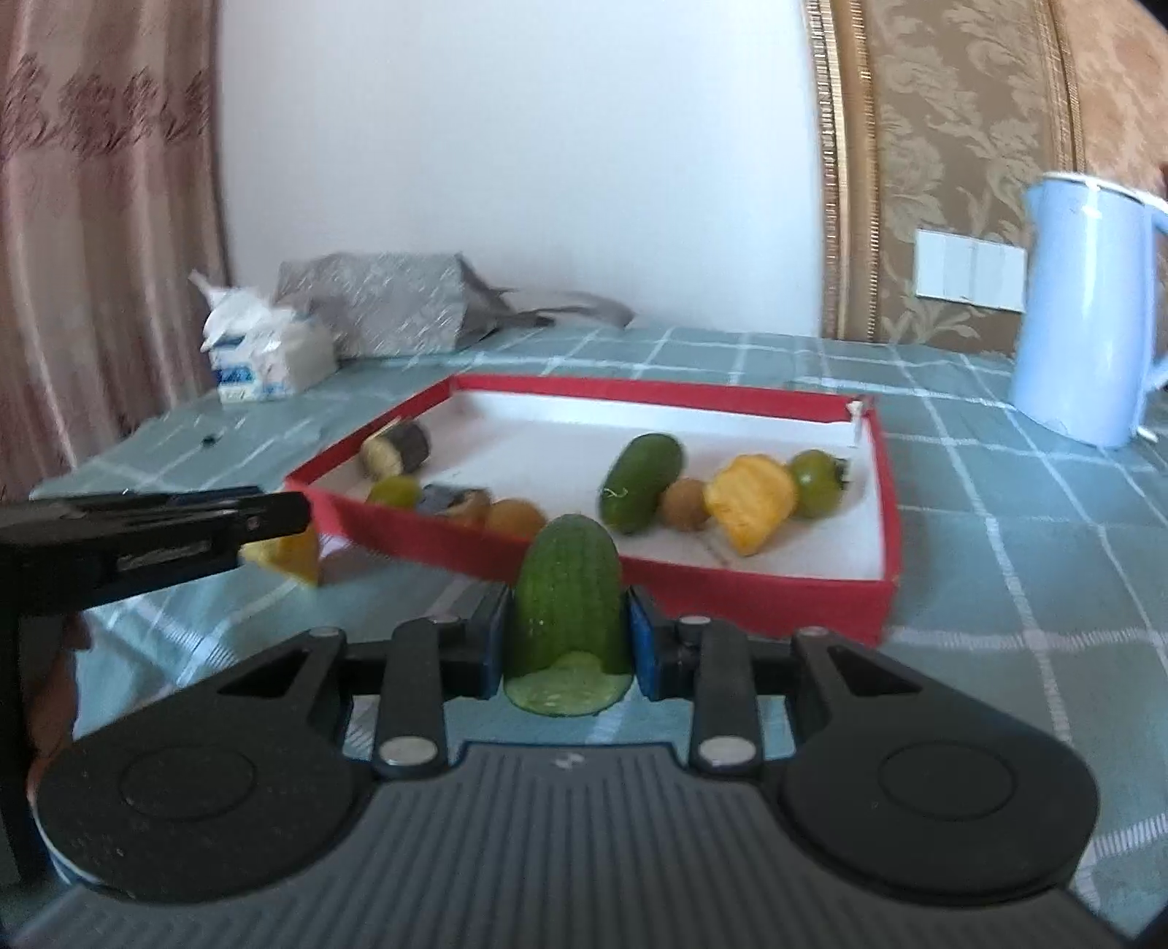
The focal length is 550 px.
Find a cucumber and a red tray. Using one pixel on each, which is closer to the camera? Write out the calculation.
Cucumber: at (650, 463), depth ≈ 28.0 cm
Red tray: at (541, 439), depth ≈ 38.0 cm
Compare the depths: 28.0 < 38.0
Closer to the camera: cucumber
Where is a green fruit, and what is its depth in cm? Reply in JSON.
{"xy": [821, 476], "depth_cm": 24.9}
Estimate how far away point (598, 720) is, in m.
0.174
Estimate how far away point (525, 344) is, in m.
0.636
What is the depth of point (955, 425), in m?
0.356
